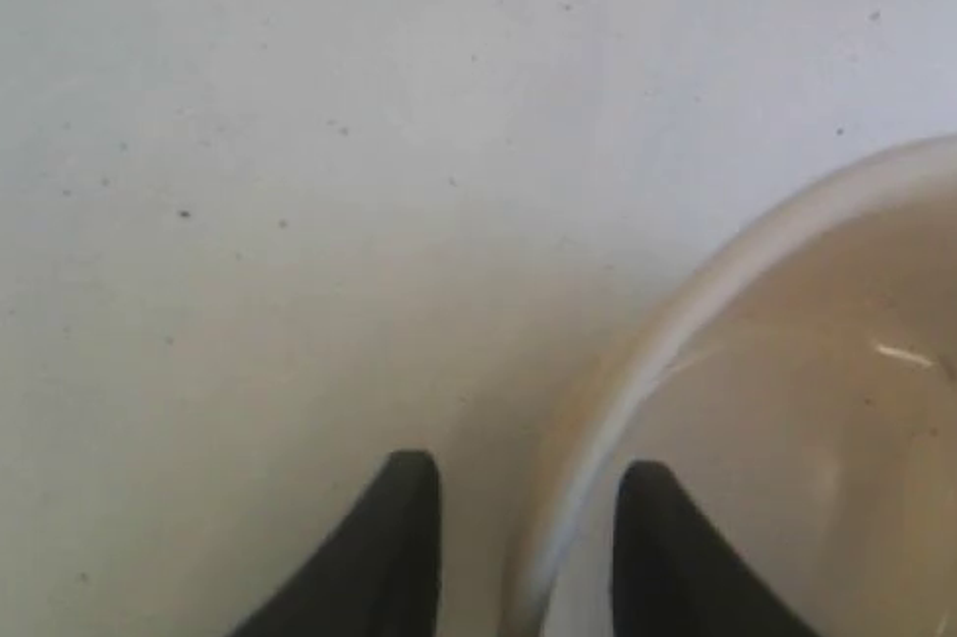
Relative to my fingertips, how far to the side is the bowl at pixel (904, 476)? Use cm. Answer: 6.1 cm to the right
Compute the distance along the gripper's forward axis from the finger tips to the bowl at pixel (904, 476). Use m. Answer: 0.042 m
